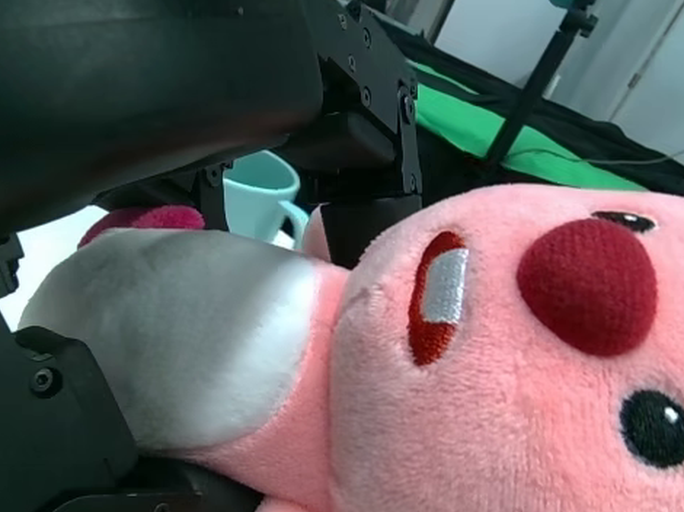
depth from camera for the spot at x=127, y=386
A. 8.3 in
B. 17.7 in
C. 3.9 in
C
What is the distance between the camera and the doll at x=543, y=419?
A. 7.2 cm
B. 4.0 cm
A
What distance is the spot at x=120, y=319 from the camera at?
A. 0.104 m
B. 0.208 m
A
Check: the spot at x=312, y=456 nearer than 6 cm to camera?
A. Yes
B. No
B
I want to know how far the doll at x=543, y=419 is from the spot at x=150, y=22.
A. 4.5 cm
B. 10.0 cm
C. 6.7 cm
C
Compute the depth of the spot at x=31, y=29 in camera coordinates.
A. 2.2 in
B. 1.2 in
A
